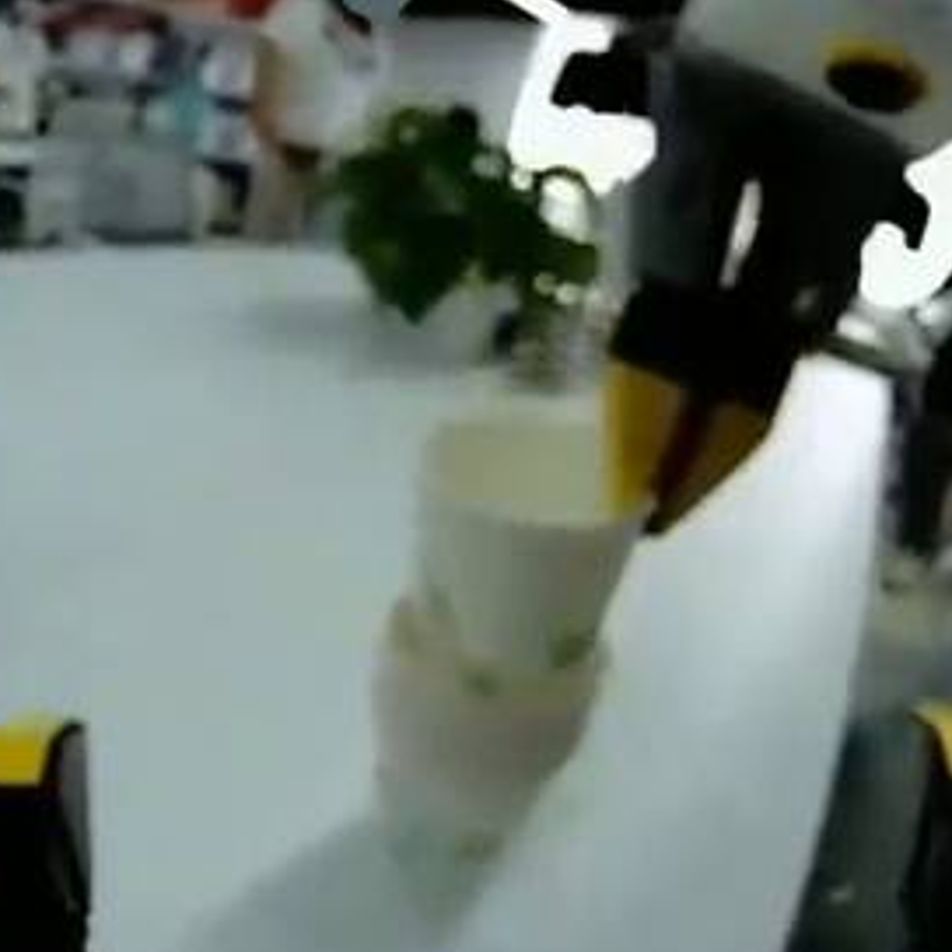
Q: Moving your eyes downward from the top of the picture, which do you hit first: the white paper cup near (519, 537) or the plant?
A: the plant
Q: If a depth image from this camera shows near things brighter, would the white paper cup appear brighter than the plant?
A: yes
